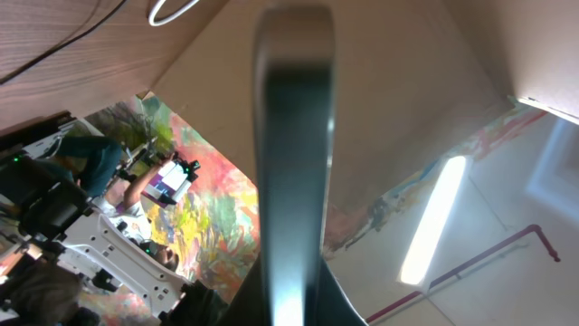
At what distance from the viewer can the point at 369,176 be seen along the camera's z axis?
0.964 metres

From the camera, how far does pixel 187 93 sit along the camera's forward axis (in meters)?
0.904

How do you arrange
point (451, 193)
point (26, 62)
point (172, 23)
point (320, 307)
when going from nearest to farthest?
point (320, 307)
point (26, 62)
point (172, 23)
point (451, 193)

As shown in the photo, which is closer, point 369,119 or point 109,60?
point 109,60

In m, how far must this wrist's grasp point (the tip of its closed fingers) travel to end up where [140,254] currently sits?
0.435

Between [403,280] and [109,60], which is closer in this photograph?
[109,60]

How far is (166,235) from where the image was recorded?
2.924 m

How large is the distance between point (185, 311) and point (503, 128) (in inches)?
103.15

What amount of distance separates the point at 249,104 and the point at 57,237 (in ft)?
1.947

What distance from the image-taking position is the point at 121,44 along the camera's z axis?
49.1 cm

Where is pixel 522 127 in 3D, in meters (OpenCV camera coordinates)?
(1.803, -0.283, 2.250)

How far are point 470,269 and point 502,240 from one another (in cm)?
35.2

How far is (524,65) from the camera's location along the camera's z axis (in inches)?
26.18

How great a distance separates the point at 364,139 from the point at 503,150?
198.6cm

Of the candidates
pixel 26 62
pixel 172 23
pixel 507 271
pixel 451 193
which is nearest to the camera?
pixel 26 62

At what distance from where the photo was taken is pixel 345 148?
929 mm

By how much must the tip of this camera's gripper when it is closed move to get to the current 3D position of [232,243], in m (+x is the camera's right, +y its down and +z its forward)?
(-0.555, 0.739, 2.763)

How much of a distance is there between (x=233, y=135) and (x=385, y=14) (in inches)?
21.91

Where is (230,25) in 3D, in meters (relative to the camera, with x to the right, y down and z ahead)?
(-0.164, -0.379, 0.803)

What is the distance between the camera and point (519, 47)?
62.9 centimetres

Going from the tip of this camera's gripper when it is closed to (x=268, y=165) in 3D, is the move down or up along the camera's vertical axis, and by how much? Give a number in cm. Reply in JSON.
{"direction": "up", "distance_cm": 3.3}

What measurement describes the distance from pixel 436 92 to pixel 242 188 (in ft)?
6.708

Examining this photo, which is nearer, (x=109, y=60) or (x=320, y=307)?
(x=320, y=307)

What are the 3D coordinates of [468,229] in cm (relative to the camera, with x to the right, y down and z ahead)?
(147.7, 54.5, 241.2)

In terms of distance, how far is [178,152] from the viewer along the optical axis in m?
2.463

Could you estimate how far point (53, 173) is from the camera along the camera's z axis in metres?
0.474

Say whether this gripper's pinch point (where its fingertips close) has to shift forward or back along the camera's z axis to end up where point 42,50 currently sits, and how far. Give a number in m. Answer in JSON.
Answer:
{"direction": "forward", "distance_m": 0.245}
